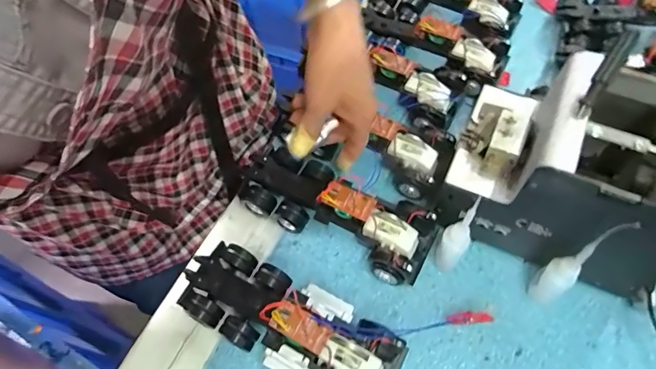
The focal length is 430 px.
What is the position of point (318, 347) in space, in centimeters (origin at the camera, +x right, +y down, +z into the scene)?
(-0.7, 12.5, 33.1)

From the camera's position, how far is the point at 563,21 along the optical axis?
21.08 inches

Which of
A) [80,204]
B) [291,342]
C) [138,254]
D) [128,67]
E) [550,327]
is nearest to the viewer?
[128,67]

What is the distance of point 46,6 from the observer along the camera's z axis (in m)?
0.188

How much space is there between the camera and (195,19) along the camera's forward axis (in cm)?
40.9

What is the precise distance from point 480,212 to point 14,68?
0.339 metres

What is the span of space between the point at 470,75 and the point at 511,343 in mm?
286

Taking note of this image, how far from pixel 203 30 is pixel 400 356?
0.350 m

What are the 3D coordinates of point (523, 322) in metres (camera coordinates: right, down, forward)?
(0.173, 0.122, 0.381)

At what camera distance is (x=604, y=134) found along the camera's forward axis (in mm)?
327

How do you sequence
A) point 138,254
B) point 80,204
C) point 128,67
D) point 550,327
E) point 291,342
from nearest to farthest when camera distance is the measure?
point 128,67
point 291,342
point 550,327
point 80,204
point 138,254

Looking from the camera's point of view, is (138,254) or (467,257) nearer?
(467,257)

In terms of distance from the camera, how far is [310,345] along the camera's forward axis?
331 mm

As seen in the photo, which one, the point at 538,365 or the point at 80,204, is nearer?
the point at 538,365

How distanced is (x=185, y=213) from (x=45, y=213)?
0.143m

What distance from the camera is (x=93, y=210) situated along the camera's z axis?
1.513 ft

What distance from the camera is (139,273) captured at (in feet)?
1.886

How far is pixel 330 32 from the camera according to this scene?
311 mm

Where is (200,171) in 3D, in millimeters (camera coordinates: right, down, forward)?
(-153, -15, 516)

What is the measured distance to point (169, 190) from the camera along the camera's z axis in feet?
1.631

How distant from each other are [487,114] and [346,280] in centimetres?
20.1

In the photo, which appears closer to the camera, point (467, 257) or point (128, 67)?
point (128, 67)

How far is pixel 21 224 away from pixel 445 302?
1.428ft
